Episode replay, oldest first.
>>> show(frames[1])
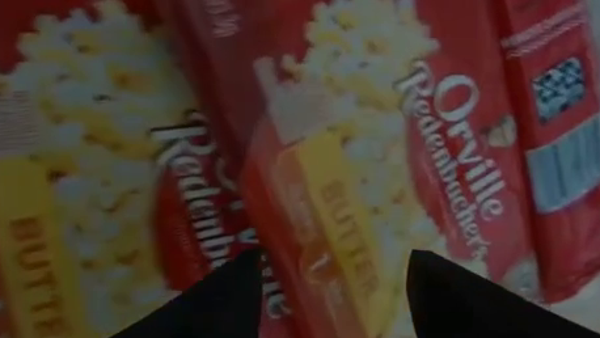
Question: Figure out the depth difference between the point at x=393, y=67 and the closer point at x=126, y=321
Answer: 2.6 cm.

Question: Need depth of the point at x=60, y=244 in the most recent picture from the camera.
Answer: 9.3 cm.

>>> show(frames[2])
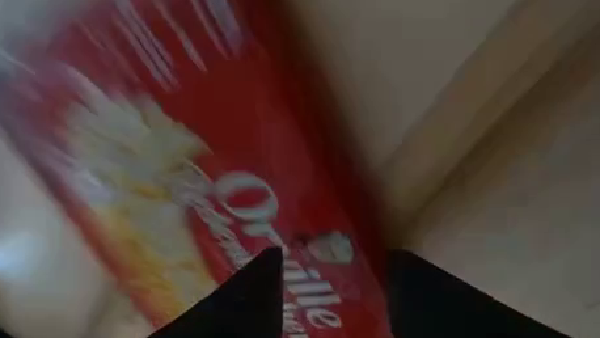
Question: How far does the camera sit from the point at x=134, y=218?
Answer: 13.5 cm.

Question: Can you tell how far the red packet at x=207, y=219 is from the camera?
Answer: 12.1 cm.

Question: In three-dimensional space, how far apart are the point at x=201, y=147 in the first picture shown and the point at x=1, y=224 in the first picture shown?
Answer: 4.5 cm.

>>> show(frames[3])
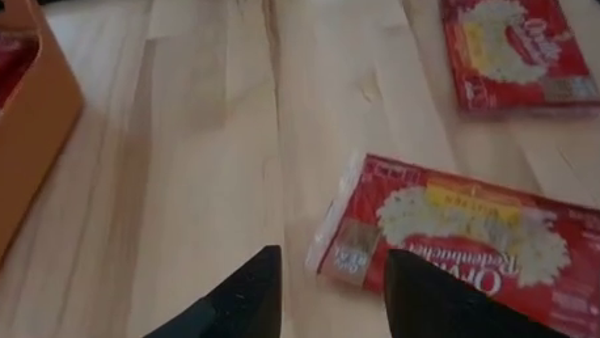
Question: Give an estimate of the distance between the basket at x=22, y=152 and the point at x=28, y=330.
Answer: 14.1 cm.

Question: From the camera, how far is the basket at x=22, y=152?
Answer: 33.9 cm.

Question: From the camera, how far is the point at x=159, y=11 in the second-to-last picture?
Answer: 9.5 cm.

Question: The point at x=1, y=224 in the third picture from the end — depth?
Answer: 8.8 cm.

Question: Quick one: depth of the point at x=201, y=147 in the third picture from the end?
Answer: 10.4 cm.

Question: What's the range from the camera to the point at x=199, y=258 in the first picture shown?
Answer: 10.7 cm.

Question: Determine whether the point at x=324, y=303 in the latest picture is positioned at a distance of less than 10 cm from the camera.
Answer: No.

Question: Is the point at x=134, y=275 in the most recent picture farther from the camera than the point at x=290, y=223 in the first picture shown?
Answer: Yes.

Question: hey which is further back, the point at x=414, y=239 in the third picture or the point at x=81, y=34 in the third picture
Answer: The point at x=81, y=34 in the third picture.

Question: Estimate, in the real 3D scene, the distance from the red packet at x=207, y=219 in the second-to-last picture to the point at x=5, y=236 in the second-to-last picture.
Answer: 11.9 cm.

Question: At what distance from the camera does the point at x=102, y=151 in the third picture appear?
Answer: 38.1 cm.

